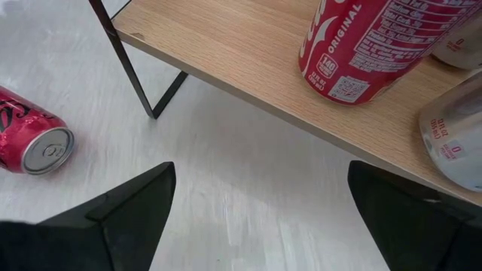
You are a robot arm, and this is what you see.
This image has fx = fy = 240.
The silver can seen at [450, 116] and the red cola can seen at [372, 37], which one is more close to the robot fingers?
The red cola can
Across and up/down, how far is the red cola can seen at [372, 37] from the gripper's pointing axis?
Right 2.1 inches, up 2.3 inches
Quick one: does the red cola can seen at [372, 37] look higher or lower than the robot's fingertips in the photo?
Higher
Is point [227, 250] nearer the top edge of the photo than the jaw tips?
No
